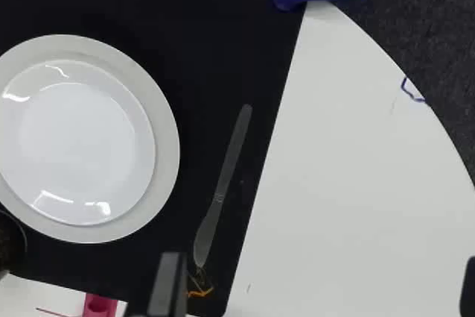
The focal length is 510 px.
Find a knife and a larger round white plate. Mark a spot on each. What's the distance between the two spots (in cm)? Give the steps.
Knife: pixel (208, 226), depth ≈ 63.6 cm
Larger round white plate: pixel (76, 142), depth ≈ 59.6 cm
Difference across the image ≈ 18.3 cm
Depth difference = 63.6 - 59.6 = 4.0 cm
Distance = √(difference across the image² + depth difference²) = √(18.3² + 4.0²) = 18.7 cm
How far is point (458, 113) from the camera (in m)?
1.310
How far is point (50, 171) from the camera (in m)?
0.612
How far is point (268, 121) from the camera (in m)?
0.580
